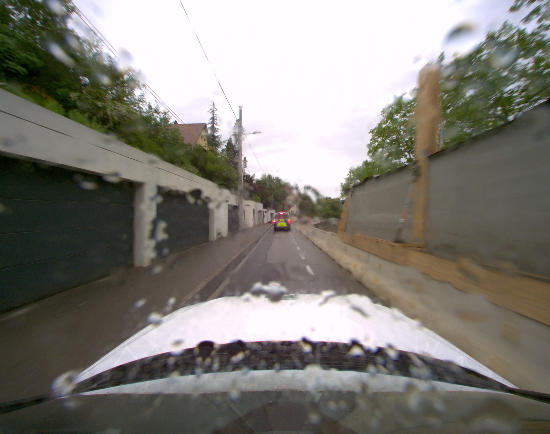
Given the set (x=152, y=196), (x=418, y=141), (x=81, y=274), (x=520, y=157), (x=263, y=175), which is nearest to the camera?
(x=520, y=157)

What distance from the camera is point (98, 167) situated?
161 inches

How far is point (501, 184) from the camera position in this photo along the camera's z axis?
232 centimetres

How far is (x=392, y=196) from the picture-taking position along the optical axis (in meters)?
4.63

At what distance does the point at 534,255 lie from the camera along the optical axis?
79.0 inches

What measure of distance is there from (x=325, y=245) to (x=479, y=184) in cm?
627

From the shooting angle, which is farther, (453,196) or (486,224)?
(453,196)

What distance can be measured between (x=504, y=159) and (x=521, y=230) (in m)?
0.79

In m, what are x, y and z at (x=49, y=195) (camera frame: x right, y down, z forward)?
(-3.89, -0.35, 3.49)

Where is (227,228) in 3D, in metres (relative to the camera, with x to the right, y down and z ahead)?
(-3.44, 0.88, 13.92)

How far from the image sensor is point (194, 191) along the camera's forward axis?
8.54m

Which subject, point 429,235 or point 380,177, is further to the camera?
point 380,177

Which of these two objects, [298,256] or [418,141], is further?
[298,256]

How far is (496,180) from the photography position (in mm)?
2381

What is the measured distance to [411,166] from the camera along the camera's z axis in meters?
3.66

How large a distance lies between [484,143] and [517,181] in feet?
2.07

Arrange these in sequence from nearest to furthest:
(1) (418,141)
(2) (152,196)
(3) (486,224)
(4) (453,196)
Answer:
(3) (486,224) < (4) (453,196) < (1) (418,141) < (2) (152,196)

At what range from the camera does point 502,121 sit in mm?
2285

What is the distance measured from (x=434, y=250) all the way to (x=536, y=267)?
90cm

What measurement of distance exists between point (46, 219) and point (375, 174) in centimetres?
690

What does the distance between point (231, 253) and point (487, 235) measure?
7180 millimetres

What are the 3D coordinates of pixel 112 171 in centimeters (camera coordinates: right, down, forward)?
(-358, -95, 442)

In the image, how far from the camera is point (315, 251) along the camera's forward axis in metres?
8.69
